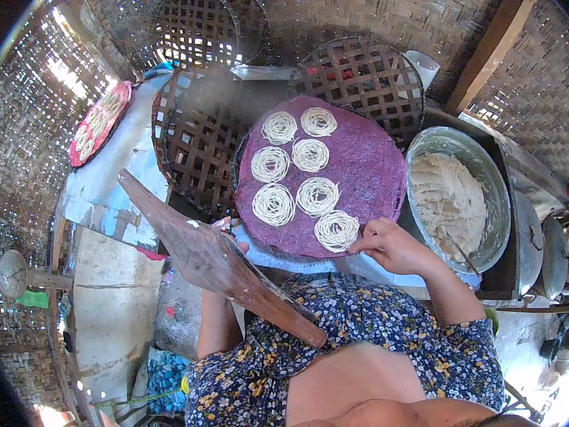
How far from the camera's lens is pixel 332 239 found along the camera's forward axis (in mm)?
384

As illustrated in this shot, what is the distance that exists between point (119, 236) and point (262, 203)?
0.352 m

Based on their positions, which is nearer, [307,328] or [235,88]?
[307,328]

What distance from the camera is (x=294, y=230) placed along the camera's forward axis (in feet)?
1.315

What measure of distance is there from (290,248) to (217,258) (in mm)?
193

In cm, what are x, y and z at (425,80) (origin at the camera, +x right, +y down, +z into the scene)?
(40.3, -39.2, 44.9)

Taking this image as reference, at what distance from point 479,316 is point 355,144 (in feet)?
1.373

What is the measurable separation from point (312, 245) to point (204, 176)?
27.3 cm

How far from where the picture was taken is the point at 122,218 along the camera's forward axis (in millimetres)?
410

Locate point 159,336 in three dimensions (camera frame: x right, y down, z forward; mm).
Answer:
(-918, 879, 1203)

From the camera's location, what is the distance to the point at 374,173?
1.353 ft

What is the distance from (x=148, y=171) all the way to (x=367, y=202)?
1.597 ft

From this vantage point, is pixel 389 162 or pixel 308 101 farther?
pixel 308 101

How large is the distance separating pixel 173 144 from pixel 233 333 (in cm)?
38.8

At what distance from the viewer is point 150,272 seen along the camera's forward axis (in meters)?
1.209

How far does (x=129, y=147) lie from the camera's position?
0.464 meters

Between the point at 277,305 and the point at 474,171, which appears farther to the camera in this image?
the point at 474,171

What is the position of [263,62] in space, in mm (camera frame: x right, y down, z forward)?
(-89, -562, 673)

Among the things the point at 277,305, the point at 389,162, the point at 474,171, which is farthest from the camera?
the point at 474,171

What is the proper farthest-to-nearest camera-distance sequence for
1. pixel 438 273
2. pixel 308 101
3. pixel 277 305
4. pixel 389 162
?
pixel 308 101 → pixel 389 162 → pixel 438 273 → pixel 277 305

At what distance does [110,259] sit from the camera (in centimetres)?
84.1

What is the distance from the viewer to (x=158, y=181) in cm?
42.1

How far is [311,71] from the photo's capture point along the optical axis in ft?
1.699
